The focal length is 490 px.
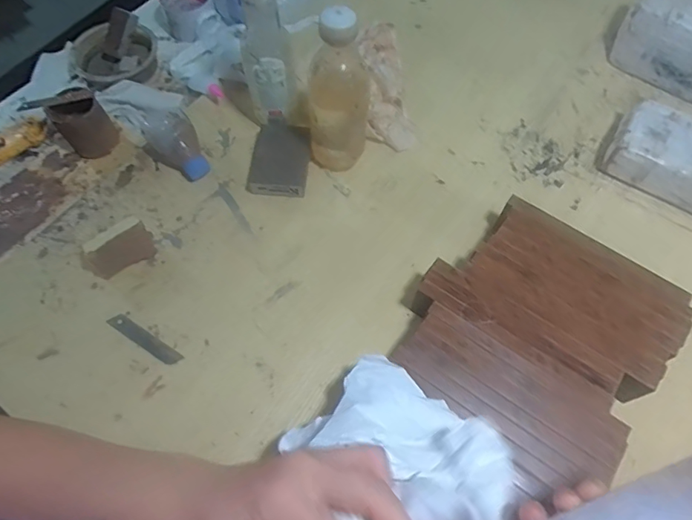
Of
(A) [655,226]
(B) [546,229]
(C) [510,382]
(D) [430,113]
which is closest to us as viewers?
(C) [510,382]

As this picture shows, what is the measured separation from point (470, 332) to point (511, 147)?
31.5cm

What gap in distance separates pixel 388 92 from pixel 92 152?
42.7cm

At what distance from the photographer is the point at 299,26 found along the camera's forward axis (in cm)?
81.2

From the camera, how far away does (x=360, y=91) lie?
21.71 inches

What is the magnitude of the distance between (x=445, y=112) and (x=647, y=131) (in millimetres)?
258

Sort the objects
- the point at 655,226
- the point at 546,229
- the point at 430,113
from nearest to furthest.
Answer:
the point at 546,229, the point at 655,226, the point at 430,113

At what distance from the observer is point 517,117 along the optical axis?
70.8cm

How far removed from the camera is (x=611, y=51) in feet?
2.465

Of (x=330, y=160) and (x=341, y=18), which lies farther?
(x=330, y=160)

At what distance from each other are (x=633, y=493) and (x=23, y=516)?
14.41 inches

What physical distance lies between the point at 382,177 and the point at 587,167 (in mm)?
282

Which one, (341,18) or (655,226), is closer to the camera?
(341,18)

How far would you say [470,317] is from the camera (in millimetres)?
505

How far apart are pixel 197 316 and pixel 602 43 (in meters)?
0.739

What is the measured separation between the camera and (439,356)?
489 millimetres

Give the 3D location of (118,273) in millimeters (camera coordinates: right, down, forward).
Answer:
(-276, 17, 593)

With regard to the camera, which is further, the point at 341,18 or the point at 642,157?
the point at 642,157

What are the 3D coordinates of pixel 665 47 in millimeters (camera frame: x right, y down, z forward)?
(444, -294, 679)

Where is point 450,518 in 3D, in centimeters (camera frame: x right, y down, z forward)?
(5.8, 14.2, 27.0)

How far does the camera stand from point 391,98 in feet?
2.314

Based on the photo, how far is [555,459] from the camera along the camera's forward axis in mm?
453

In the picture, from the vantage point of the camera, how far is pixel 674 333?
1.641 ft
